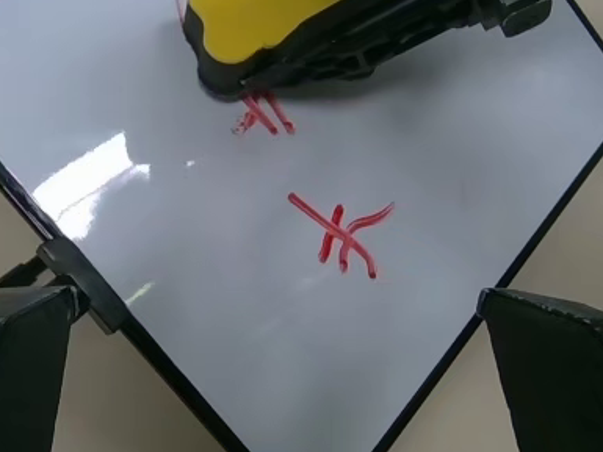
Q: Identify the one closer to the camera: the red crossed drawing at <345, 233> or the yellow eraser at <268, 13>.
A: It looks like the yellow eraser is nearer.
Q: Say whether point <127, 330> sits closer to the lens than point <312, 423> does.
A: Yep.
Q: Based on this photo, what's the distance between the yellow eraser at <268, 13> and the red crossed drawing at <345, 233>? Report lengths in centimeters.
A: About 7.8 centimetres, straight-line.
